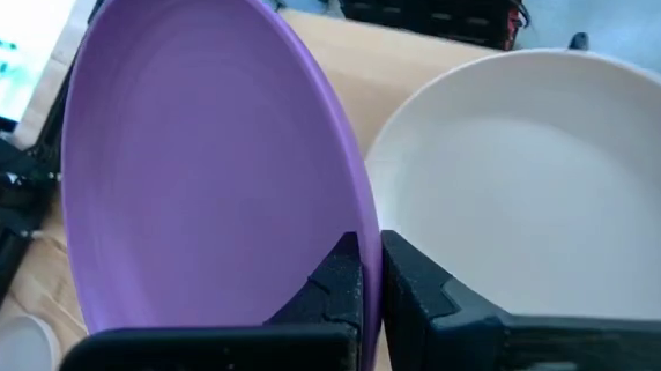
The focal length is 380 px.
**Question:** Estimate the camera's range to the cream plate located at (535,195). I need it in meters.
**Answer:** It's about 0.251 m away.

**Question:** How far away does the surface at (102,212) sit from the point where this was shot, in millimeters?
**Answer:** 190 mm.

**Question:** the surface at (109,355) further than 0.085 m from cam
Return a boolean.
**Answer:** False

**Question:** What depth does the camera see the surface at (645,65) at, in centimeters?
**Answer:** About 108.8 cm.

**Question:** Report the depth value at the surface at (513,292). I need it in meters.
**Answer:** Depth: 0.244 m.

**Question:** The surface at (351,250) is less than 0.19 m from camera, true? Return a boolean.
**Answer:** True

